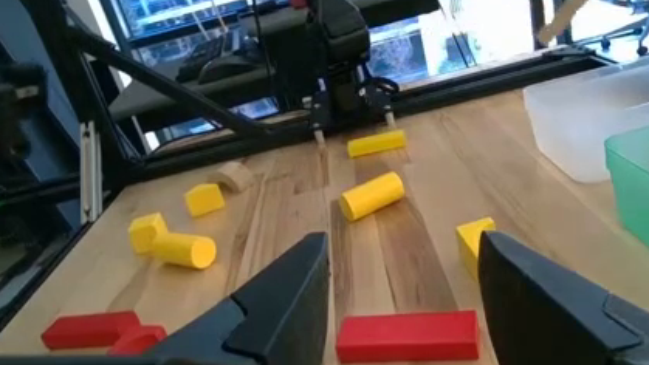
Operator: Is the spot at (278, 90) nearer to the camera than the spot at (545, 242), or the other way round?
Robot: spot at (545, 242)
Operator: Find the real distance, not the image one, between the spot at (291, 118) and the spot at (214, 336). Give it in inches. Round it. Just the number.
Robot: 30
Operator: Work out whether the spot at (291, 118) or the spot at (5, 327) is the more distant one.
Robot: spot at (291, 118)
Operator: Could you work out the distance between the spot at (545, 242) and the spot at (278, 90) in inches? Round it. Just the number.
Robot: 30
